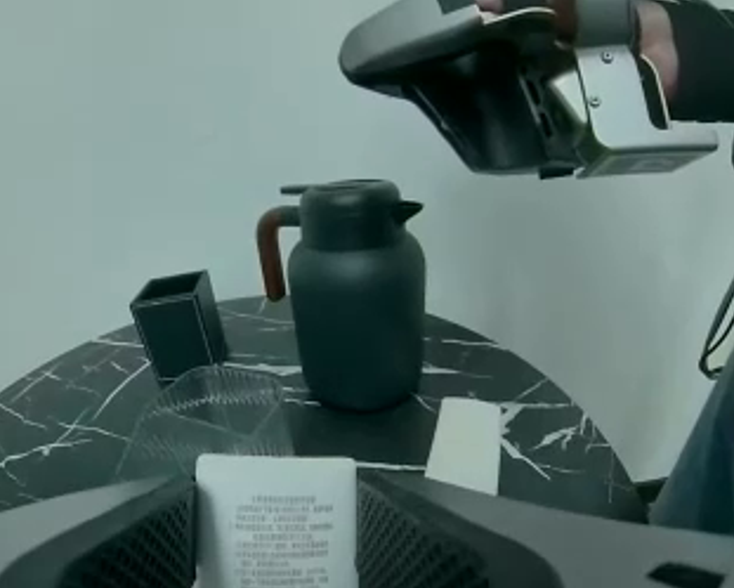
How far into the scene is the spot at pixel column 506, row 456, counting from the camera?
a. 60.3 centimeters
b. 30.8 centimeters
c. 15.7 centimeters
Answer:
b. 30.8 centimeters
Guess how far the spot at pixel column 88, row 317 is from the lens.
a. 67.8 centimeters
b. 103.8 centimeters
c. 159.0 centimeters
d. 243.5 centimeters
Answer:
a. 67.8 centimeters
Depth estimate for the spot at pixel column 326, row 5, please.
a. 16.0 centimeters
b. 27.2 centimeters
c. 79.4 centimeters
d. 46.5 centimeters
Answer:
d. 46.5 centimeters
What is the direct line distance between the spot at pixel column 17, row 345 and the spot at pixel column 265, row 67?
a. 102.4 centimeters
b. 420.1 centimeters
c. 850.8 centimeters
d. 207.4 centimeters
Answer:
a. 102.4 centimeters
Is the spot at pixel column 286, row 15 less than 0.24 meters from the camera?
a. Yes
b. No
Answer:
b. No
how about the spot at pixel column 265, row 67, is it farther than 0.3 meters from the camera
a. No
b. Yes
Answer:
b. Yes
